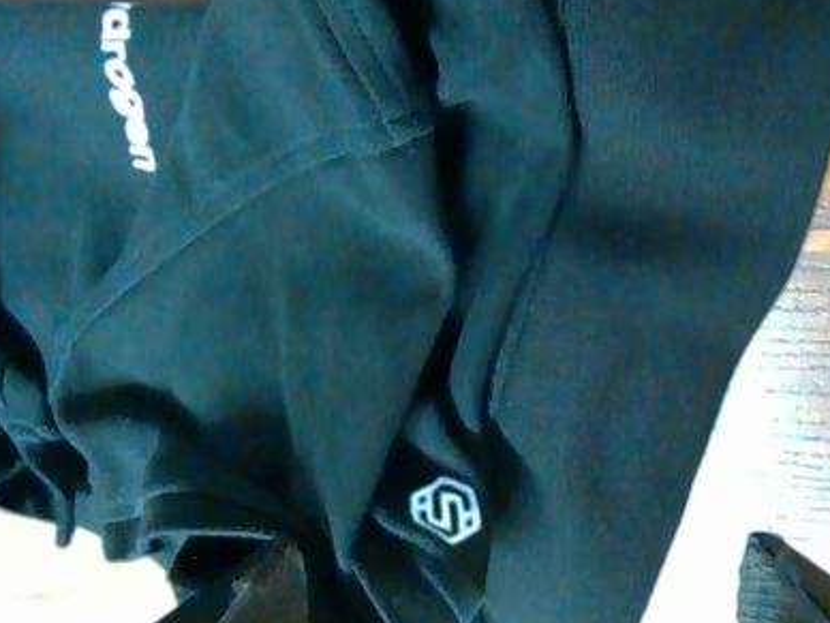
Operator: Identify the one nearer the gripper fingertips: the garment at (319, 253) or the small white logo at (448, 514).
Options: the small white logo | the garment
Robot: the small white logo
